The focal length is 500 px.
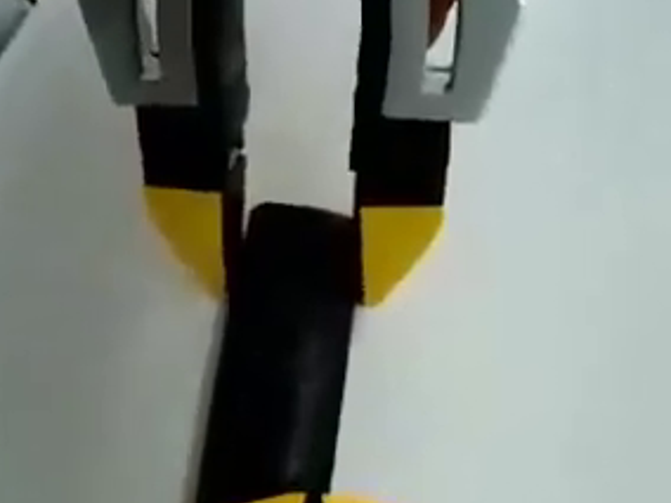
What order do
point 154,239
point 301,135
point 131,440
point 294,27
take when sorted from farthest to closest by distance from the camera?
point 294,27 > point 301,135 > point 154,239 > point 131,440

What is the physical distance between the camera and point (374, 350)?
0.164 meters

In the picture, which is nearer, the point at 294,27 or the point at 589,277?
the point at 589,277

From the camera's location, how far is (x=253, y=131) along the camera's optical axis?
0.622 ft

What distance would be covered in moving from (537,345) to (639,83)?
0.569 ft

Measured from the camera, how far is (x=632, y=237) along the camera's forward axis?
0.194m

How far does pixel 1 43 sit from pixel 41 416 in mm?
188

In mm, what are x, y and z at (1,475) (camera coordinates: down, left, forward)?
(77, 113, 130)

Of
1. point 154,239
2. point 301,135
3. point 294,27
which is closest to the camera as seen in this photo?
point 154,239

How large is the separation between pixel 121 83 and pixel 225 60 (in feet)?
0.079

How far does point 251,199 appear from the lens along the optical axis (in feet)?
0.586

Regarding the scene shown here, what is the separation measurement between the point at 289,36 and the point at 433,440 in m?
0.177

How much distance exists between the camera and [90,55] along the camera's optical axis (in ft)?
0.640

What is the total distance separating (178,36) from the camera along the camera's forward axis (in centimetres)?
9.2

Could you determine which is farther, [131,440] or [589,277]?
[589,277]

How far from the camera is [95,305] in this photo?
157 mm

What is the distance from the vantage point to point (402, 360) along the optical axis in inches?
6.45

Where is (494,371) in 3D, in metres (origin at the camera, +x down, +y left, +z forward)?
(0.042, -0.056, 0.166)

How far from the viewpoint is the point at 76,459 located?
137 millimetres

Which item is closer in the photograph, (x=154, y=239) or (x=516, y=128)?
(x=154, y=239)

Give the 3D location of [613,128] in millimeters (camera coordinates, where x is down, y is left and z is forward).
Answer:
(-61, -139, 216)

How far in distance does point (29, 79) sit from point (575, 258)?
0.819 ft

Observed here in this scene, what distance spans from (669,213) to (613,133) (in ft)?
0.158
